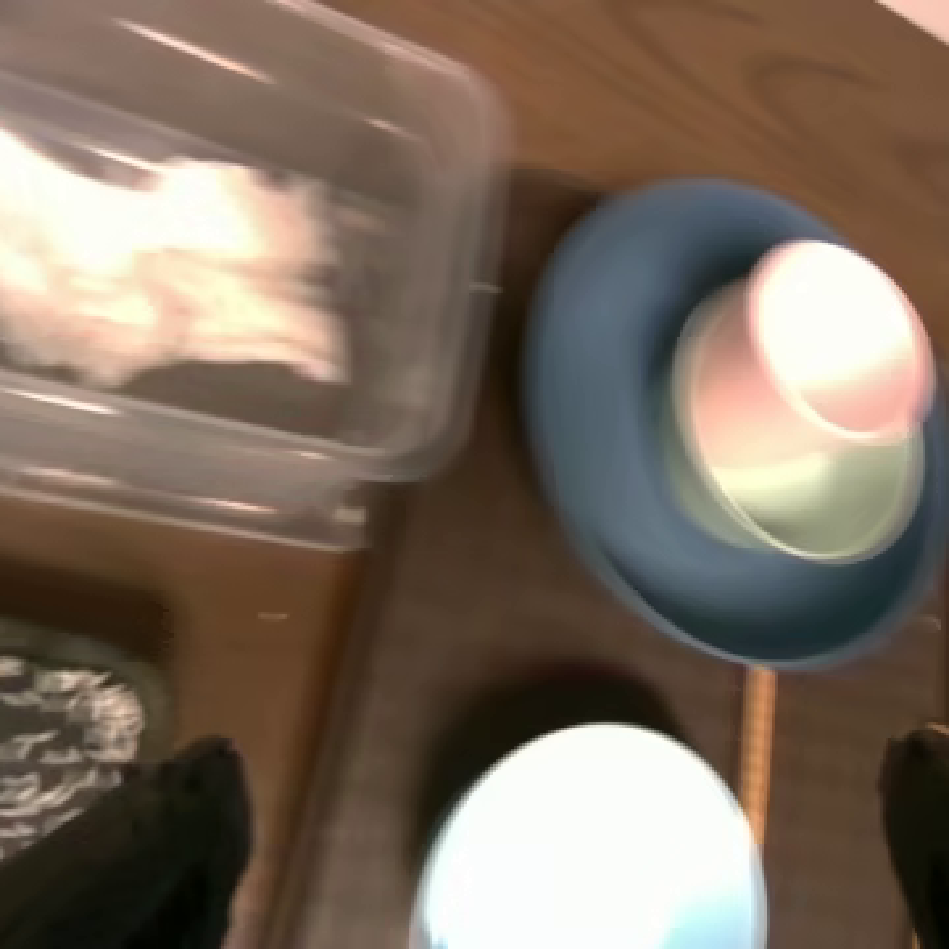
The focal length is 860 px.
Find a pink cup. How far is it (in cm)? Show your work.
Pixel: (813, 383)
Endpoints: (704, 367), (922, 329)
Size in pixels = sqrt((922 - 704)^2 + (367 - 329)^2) = 221 px
True size ≈ 8.6 cm
Depth = focal length * true size / size in pixels = 860 * 8.6 / 221 = 33.5 cm
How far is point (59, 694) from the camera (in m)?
0.26
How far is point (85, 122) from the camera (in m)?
0.29
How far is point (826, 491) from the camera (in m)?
0.37
